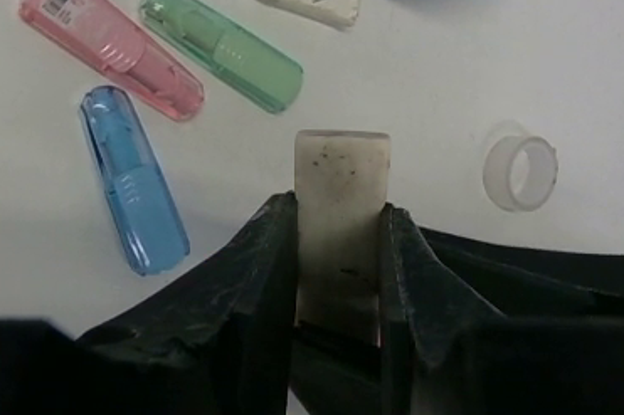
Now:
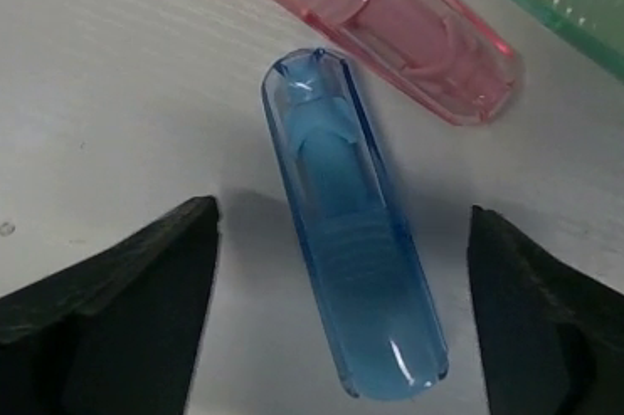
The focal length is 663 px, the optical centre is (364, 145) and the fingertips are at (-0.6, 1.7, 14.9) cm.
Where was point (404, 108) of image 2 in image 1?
[150, 115]
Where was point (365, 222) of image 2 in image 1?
[143, 172]
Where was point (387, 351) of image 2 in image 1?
[159, 241]
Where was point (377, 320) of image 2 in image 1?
[152, 224]
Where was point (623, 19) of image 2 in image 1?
[246, 67]
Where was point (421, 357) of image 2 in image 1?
[175, 242]
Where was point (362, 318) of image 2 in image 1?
[145, 224]
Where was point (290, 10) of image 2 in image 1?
[91, 67]
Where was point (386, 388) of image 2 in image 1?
[160, 263]
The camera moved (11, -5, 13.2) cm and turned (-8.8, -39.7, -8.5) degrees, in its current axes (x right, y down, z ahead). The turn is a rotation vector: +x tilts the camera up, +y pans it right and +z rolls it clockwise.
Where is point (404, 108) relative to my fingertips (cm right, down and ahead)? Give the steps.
In image 1: (150, 115)
Lens distortion: small
Without the rotation = (150, 115) rotated by (8.8, 39.7, 8.5) degrees = (645, 9)
Disparity in x = 645 - 404 = 241 px
Pixels from centre = 645 - 364 = 281 px
Depth = (focal length * move right - pixels from centre * move ahead) / disparity = (663 * 11 - 281 * 13.2) / 241 = (7293 - 3709.2) / 241 = 3583.8 / 241 = 14.9 cm
Right of the camera = (x - centre x) * depth / focal length = (404 - 364) * 14.9 / 663 = 0.9 cm
Down from the camera = (y - centre y) * depth / focal length = (108 - 145) * 14.9 / 663 = -0.8 cm
Offset = (right, down, depth) - fingertips = (0.9, -0.8, 14.9) - (-0.6, 1.7, 14.9) = (1.5, -2.5, 0.0) cm
Would the fingertips close on that exact spot? no
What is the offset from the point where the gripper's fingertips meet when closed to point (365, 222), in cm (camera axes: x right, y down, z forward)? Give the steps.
In image 1: (143, 172)
Lens distortion: small
Without the rotation = (143, 172) rotated by (8.8, 39.7, 8.5) degrees = (628, 68)
Disparity in x = 628 - 365 = 263 px
Pixels from centre = 628 - 364 = 264 px
Depth = (focal length * move right - pixels from centre * move ahead) / disparity = (663 * 11 - 264 * 13.2) / 263 = (7293 - 3484.8) / 263 = 3808.2 / 263 = 14.5 cm
Right of the camera = (x - centre x) * depth / focal length = (365 - 364) * 14.5 / 663 = 0.0 cm
Down from the camera = (y - centre y) * depth / focal length = (222 - 145) * 14.5 / 663 = 1.7 cm
Offset = (right, down, depth) - fingertips = (0.0, 1.7, 14.5) - (-0.6, 1.7, 14.9) = (0.6, 0.0, -0.4) cm
Would the fingertips close on that exact spot? yes
